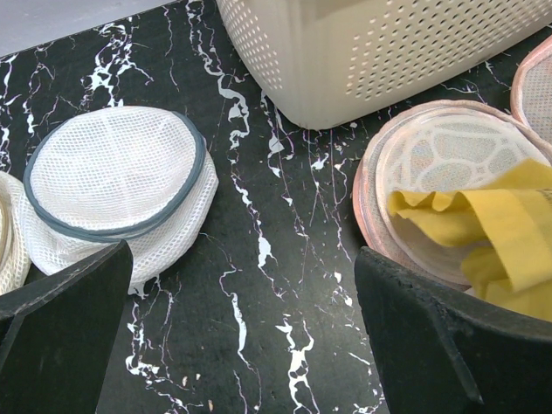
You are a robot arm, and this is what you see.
Sideways adjustment for the basket seen at column 343, row 53?
Answer:
Right by 7 centimeters.
How far away along the pointing direction is the basket seen at column 343, row 53 from the gripper fingertips?
Answer:
18 centimeters.
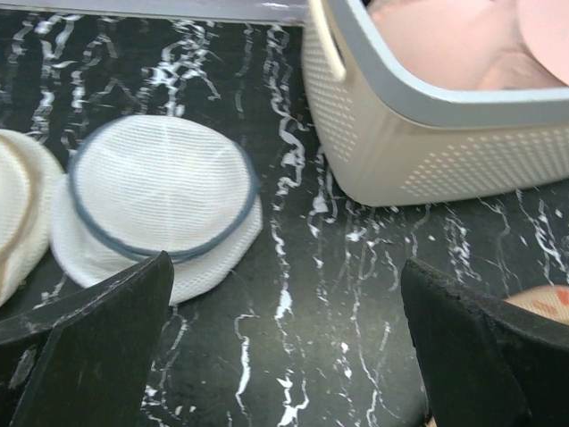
Sideways adjustment for the cream slotted basket seen at column 426, row 143?
Answer:
Right by 10 centimeters.
How far away along the pointing direction is the cream slotted basket seen at column 426, row 143 from the gripper fingertips?
Answer:
14 centimeters.
